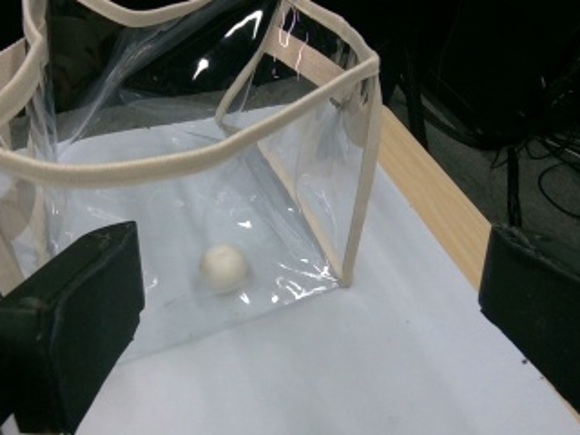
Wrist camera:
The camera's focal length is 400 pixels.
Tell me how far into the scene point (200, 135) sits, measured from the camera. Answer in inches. Point (200, 135) sits about 18.1 in away.
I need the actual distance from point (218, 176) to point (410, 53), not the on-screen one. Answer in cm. Roughly 117.7 cm.
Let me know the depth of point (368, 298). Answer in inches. Point (368, 298) sits about 14.4 in away.
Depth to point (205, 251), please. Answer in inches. 14.7 in from the camera.
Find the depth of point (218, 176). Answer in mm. Depth: 433 mm.
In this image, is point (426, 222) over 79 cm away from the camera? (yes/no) no
